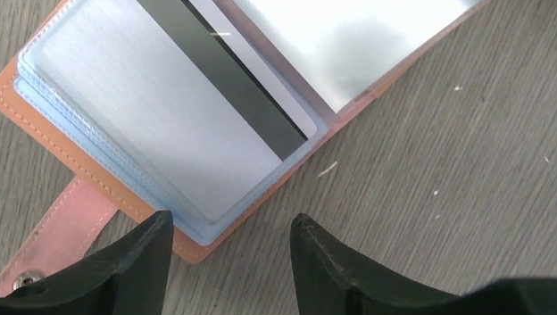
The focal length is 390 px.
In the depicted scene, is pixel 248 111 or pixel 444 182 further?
pixel 444 182

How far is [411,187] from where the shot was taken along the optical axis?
0.570ft

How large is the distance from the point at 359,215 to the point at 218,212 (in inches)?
2.51

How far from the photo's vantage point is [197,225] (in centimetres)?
14.8

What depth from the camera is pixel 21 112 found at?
5.17 inches

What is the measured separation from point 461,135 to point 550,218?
0.064m

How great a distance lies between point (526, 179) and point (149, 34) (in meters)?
0.171

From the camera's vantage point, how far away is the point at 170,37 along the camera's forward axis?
0.127 m

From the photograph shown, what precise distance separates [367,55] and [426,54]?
0.039m

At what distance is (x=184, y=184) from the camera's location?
0.463 feet

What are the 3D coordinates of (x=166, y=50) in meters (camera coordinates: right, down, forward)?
(-0.038, -0.036, 0.127)

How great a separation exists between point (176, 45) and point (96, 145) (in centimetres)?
4.5

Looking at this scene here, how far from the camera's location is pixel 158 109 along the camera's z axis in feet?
0.432

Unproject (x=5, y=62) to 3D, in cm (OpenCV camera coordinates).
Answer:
(-9.9, -3.5, 13.1)

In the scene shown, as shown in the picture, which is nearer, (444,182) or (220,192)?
(220,192)

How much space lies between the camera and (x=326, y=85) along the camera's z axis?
13.6 cm

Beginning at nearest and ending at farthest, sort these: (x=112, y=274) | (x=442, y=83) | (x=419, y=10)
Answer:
1. (x=112, y=274)
2. (x=419, y=10)
3. (x=442, y=83)

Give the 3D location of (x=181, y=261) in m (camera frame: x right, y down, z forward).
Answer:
(-0.042, 0.045, 0.162)

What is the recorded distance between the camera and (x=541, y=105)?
17.5 centimetres

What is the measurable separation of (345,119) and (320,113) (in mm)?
11

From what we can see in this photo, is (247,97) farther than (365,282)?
Yes

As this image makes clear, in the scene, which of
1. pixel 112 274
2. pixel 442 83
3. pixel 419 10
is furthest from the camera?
pixel 442 83

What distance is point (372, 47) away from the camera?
5.25 inches
